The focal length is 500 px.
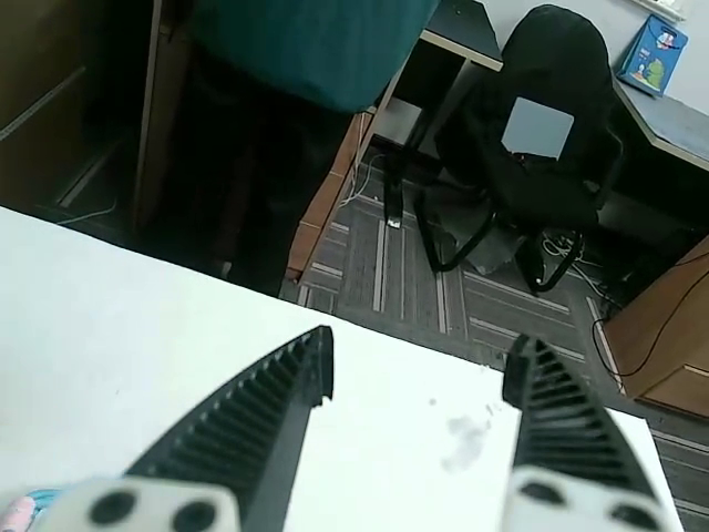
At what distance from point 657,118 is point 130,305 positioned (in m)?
2.251

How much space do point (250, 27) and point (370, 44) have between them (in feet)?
0.725

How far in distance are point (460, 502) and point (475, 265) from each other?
6.003 ft

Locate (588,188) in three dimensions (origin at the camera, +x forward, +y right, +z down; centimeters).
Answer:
(222.8, 99.3, -34.6)

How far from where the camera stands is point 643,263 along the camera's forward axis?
2555 millimetres

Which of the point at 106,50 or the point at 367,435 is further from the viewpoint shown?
the point at 106,50

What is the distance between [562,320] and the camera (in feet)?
7.310

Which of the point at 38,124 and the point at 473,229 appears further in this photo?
the point at 473,229

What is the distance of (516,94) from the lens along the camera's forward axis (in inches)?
83.39

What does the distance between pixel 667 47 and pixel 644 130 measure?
64.4 cm

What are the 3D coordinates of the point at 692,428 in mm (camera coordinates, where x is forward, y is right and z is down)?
(2012, 1320, 653)

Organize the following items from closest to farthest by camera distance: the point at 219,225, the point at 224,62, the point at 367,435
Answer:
the point at 367,435, the point at 224,62, the point at 219,225

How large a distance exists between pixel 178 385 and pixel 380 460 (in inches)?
7.75

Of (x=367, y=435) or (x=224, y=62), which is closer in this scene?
(x=367, y=435)

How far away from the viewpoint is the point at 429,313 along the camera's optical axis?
189.6cm

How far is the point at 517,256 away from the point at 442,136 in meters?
0.704

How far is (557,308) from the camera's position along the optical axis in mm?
2281

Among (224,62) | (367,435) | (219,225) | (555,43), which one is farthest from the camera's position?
(555,43)

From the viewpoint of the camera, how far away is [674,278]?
6.596ft

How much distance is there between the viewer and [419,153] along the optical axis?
8.370ft

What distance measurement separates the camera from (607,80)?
2154 millimetres

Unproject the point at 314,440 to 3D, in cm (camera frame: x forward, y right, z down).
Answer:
(45.6, -4.7, 15.9)

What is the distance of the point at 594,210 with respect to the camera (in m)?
2.081
